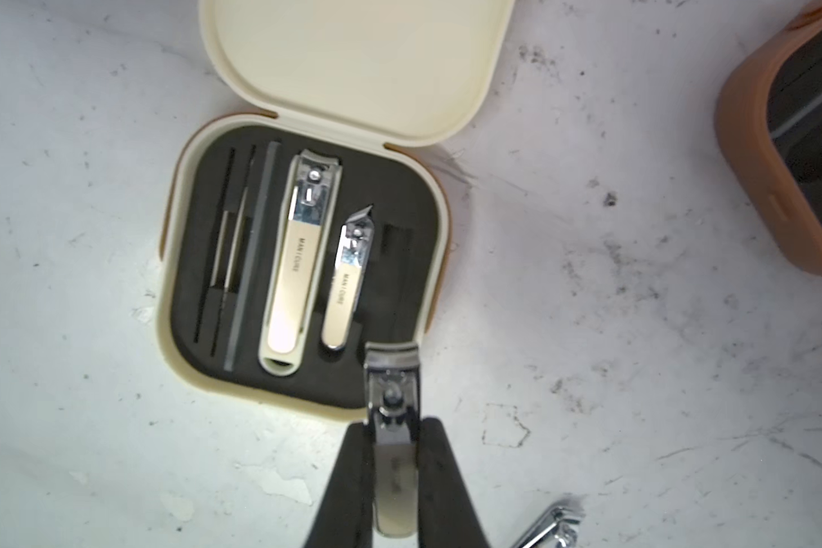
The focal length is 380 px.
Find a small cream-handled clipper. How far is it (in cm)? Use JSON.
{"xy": [345, 283], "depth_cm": 15.4}
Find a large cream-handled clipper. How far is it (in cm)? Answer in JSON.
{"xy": [298, 258], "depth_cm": 14.9}
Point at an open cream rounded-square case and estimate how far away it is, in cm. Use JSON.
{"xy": [360, 13], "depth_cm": 13.7}
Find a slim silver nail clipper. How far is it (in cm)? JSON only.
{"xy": [391, 382], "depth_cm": 8.8}
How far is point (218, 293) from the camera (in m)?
0.154
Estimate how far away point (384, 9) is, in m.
0.136
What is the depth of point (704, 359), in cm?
17.9
